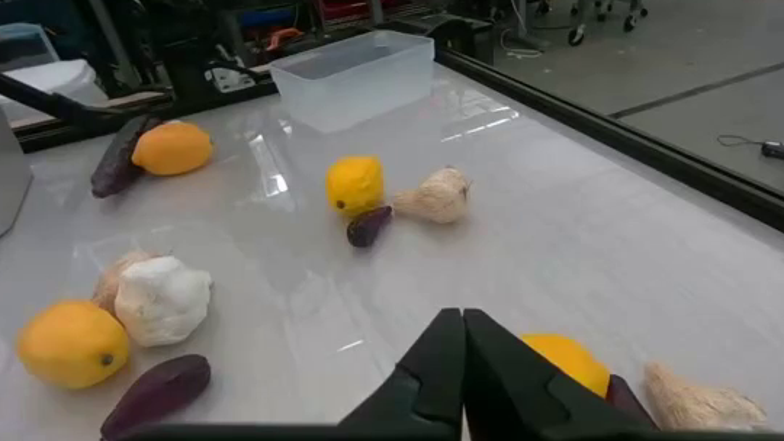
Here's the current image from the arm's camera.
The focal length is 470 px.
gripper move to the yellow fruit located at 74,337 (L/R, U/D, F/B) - 20.2 centimeters to the left, 8.4 centimeters down, 12.7 centimeters forward
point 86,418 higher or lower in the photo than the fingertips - Lower
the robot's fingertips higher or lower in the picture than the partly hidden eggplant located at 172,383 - Higher
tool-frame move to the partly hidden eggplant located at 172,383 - 14.7 centimeters to the left, 10.7 centimeters down, 11.7 centimeters forward
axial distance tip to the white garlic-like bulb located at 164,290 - 16.3 centimeters
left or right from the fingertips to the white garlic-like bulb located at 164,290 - Left
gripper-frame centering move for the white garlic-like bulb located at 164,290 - 16.8 centimeters to the left, 7.3 centimeters down
